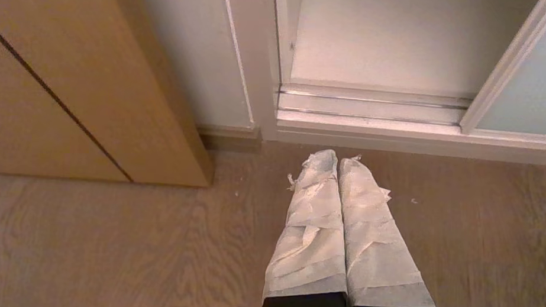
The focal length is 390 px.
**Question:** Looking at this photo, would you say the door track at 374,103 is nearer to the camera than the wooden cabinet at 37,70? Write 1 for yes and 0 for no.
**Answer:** 0

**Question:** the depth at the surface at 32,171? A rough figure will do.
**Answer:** Around 745 mm

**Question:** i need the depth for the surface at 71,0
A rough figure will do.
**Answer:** Around 381 mm

